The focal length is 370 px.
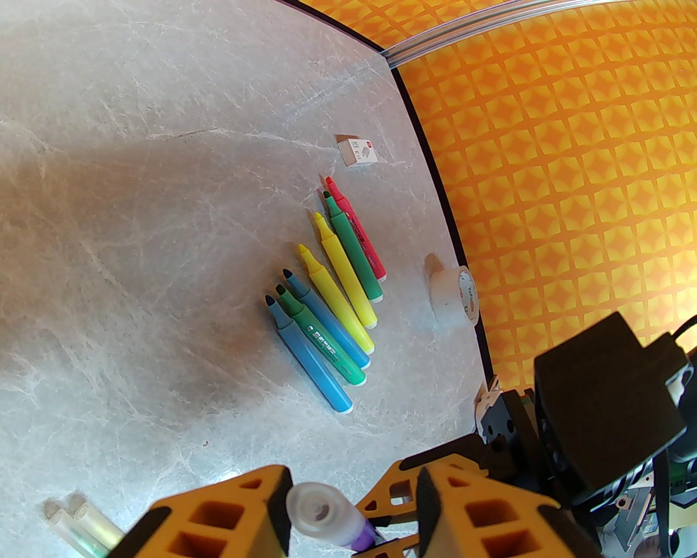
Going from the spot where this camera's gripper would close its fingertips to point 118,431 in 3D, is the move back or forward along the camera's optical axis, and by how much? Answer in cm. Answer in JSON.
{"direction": "forward", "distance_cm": 6.7}

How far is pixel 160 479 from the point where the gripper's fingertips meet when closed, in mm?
144

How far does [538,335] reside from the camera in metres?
0.678

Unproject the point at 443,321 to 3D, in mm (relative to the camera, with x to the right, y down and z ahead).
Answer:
(137, 40, 507)

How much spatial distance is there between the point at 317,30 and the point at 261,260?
381 mm

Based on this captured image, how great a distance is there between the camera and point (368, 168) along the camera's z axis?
43.9cm

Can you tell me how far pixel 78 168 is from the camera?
0.526 feet

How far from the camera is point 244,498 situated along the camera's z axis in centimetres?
6.9

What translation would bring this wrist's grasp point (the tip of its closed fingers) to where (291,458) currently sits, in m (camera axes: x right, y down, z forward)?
(-0.036, 0.079, 0.163)

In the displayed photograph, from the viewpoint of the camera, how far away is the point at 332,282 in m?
0.313

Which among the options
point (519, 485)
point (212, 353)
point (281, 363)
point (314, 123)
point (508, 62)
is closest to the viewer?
point (519, 485)

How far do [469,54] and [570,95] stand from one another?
0.221m

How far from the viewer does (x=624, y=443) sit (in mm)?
60

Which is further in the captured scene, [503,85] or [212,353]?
[503,85]

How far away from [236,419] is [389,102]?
0.541m

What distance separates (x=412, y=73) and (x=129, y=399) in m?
0.765

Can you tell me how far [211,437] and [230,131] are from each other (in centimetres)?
23.0

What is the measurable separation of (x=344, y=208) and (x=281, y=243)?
8.9 cm

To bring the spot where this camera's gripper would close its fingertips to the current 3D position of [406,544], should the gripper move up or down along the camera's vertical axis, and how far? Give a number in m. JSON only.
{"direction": "down", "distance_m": 0.058}

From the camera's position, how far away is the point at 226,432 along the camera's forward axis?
0.217 m

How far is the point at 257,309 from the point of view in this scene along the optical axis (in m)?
0.261

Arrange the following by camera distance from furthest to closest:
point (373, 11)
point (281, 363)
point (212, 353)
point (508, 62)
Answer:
point (508, 62)
point (373, 11)
point (281, 363)
point (212, 353)

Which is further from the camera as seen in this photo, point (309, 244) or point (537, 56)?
point (537, 56)

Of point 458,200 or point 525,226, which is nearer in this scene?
point 525,226

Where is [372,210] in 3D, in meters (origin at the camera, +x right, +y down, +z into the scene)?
(0.031, -0.098, 0.426)

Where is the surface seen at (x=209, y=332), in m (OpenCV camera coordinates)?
(-0.088, 0.025, 0.224)

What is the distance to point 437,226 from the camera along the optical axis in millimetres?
596
